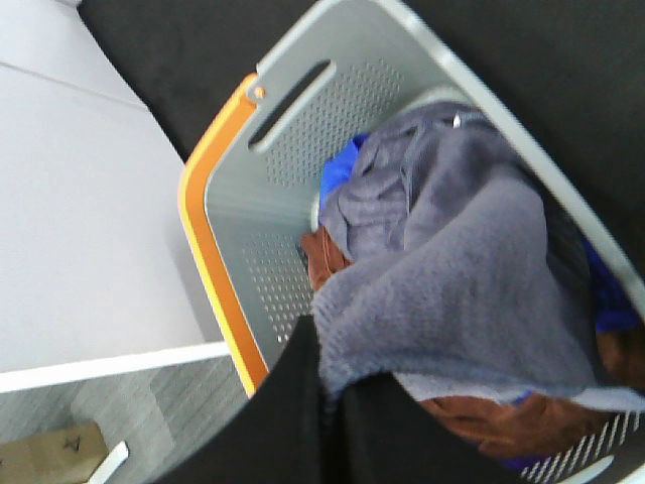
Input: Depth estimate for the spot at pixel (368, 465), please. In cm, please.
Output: 6.2 cm
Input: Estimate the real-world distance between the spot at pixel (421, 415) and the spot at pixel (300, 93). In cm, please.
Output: 45.9 cm
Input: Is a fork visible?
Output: no
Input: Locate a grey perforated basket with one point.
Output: (302, 141)
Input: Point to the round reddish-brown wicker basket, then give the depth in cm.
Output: can't see any round reddish-brown wicker basket
